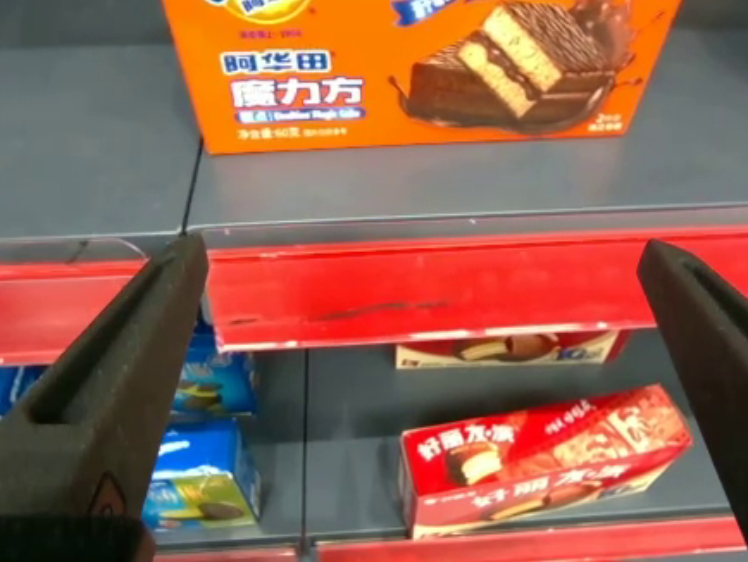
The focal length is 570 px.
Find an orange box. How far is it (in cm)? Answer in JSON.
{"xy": [345, 54], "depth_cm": 19.8}
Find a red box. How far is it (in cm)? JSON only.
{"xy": [498, 468], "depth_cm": 43.6}
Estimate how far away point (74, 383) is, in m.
0.080
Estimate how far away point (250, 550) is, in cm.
49.8
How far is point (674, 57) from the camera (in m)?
0.276
